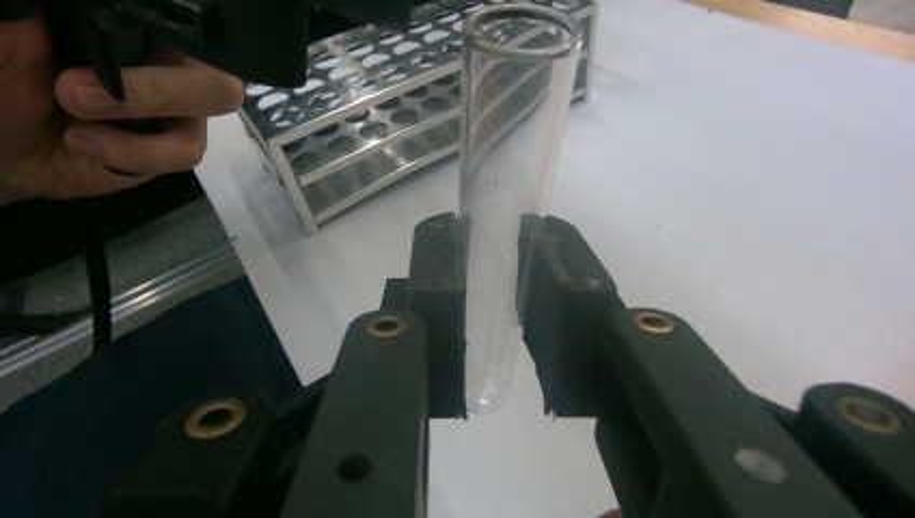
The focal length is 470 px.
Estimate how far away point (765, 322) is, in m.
0.223
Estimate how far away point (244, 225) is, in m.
0.315
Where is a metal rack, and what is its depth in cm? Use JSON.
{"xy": [335, 160], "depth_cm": 28.3}
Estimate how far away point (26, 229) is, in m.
1.088
